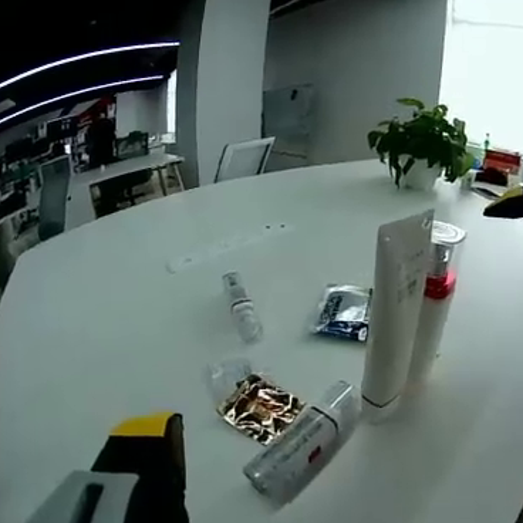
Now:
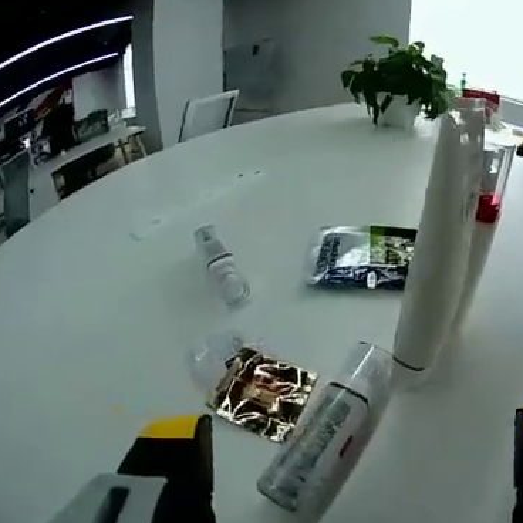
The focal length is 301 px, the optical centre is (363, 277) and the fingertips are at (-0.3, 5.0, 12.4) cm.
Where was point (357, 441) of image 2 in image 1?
[324, 454]
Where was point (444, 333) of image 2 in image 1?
[400, 379]
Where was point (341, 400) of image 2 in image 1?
[318, 421]
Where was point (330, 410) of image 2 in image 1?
[308, 427]
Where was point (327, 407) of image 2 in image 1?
[306, 424]
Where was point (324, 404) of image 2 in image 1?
[304, 421]
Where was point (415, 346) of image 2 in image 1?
[376, 387]
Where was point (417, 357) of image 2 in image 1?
[378, 396]
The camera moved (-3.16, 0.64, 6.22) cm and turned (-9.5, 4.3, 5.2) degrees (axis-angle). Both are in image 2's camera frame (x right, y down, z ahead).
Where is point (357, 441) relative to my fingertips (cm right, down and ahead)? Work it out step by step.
Same point in image 1: (324, 454)
Lens distortion: too large to triangulate
Estimated depth ~ 16.7 cm
Right of the camera ~ -0.4 cm
Down from the camera ~ 10.1 cm
Offset = (right, down, depth) - fingertips = (-0.4, 10.1, 16.7) - (-0.3, 5.0, 12.4) = (-0.1, 5.1, 4.3) cm
If I closed now, would that point be between the fingertips? no
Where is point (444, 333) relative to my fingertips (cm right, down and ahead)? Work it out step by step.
Same point in image 1: (400, 379)
Lens distortion: small
With the camera's turn undone = (400, 379) rotated by (9.5, -4.3, -5.2) degrees = (383, 323)
Shift in x = 383 - 444 = -61 px
Pixels from centre = 383 - 363 = 20 px
Depth = (focal length * move right - pixels from centre * move ahead) / shift = (301 * (-3.16) - 20 * 6.22) / (-61) = (-951.16 - 124.4) / (-61) = -1075.56 / (-61) = 17.6 cm
Right of the camera ~ 4.9 cm
Down from the camera ~ 3.4 cm
Offset = (right, down, depth) - fingertips = (4.9, 3.4, 17.6) - (-0.3, 5.0, 12.4) = (5.2, -1.6, 5.2) cm
If I closed now, would that point be between the fingertips? no
